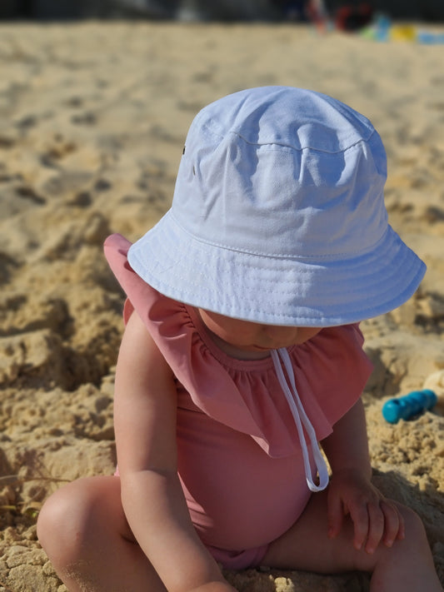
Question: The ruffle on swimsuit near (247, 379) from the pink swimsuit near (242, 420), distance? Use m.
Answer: 0.046 meters

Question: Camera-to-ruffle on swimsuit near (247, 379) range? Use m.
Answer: 1.025 meters

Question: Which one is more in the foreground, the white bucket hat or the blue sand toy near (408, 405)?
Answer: the white bucket hat

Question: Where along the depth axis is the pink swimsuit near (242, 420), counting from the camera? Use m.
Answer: 0.993 meters

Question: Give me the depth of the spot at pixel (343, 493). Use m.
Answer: 1.071 meters

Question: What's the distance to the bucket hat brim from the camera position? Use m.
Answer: 0.896 meters

